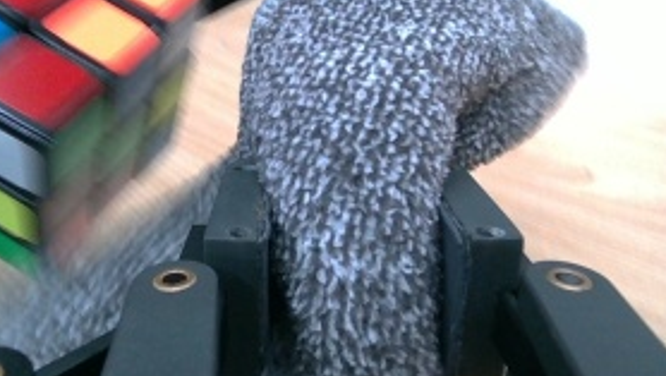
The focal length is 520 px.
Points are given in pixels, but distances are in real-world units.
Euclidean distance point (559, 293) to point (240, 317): 4.6 centimetres
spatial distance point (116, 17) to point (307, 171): 5.3 centimetres
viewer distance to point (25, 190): 9.4 centimetres
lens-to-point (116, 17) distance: 10.2 centimetres
